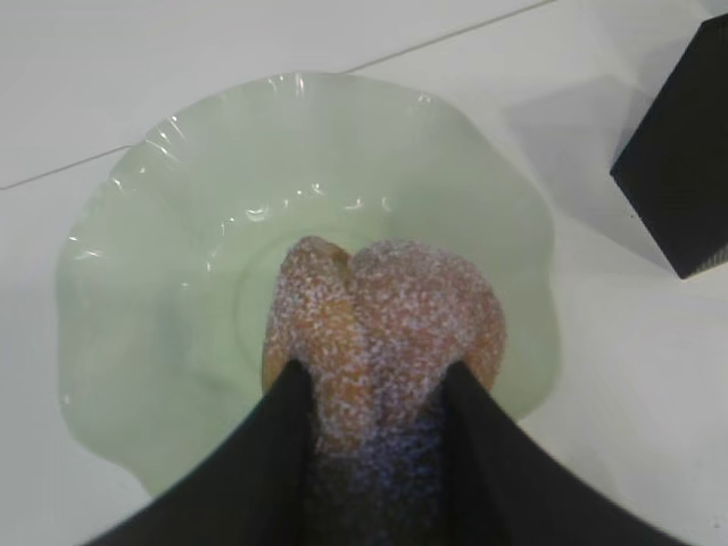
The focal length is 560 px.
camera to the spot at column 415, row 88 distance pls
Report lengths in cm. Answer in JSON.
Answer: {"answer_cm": 34.9}
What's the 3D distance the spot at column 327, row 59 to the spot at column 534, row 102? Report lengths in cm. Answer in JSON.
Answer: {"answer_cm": 13.3}
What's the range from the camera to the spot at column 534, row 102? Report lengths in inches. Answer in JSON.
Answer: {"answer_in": 13.4}
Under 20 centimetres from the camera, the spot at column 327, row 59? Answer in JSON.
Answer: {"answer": false}
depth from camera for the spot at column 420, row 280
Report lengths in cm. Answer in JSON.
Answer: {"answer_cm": 11.7}
